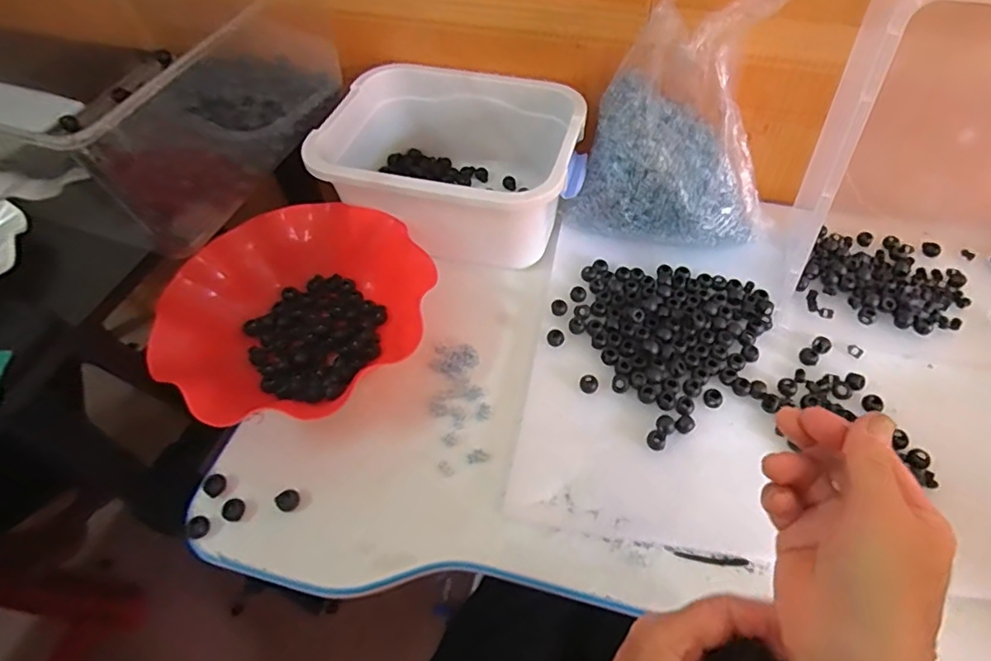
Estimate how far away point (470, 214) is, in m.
0.544
